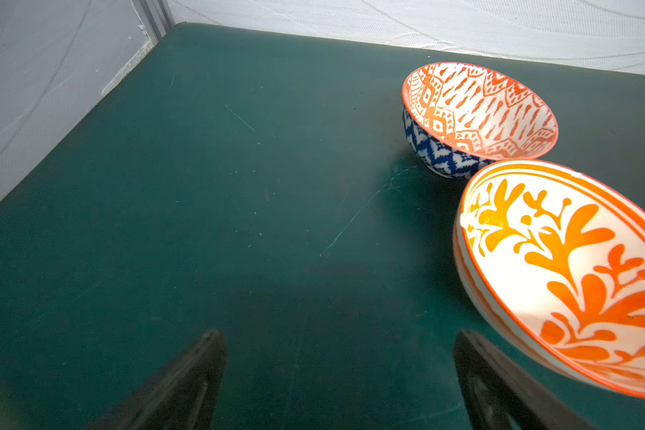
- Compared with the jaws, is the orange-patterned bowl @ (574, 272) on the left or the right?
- right
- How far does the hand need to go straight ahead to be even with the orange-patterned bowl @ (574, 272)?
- 5.6 centimetres
